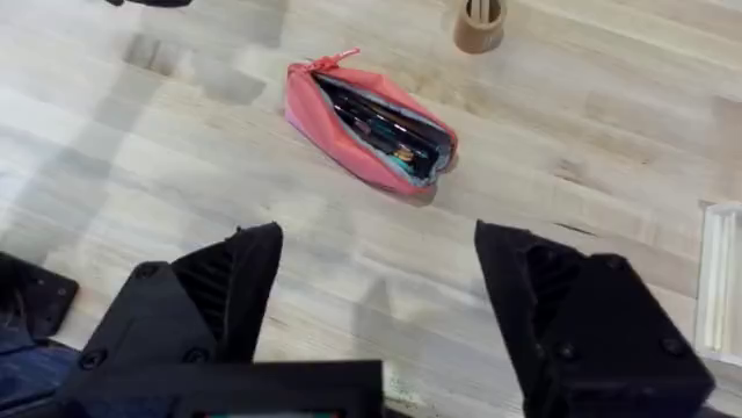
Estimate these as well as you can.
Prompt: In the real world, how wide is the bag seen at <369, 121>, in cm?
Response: 11.7 cm

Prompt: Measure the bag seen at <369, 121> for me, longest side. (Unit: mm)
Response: 214 mm

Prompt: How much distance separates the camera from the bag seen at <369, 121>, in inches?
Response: 20.4 in

